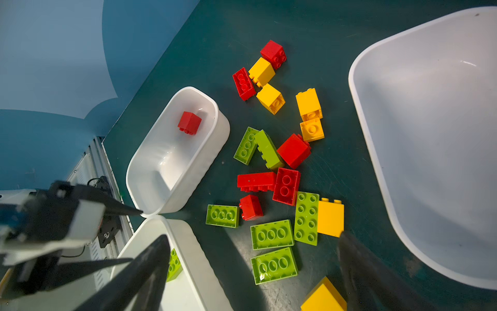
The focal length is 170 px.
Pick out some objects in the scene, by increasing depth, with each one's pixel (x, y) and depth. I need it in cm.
yellow toy block: [330, 216], 23.1 cm
green toy block: [305, 230], 24.4 cm
green toy block: [277, 264], 24.6 cm
green toy block: [277, 234], 25.7 cm
red toy block: [287, 185], 26.5 cm
red toy block: [294, 150], 26.6 cm
red toy block: [250, 205], 27.0 cm
red toy block: [263, 182], 27.5 cm
yellow toy block: [309, 106], 27.8 cm
green toy block: [273, 161], 27.8 cm
yellow toy block: [312, 130], 28.4 cm
green toy block: [227, 216], 30.4 cm
yellow toy block: [272, 99], 31.5 cm
yellow toy block: [262, 71], 34.1 cm
red toy block: [273, 52], 34.1 cm
red toy block: [246, 89], 36.3 cm
red toy block: [189, 123], 39.4 cm
white plastic container: [169, 163], 42.7 cm

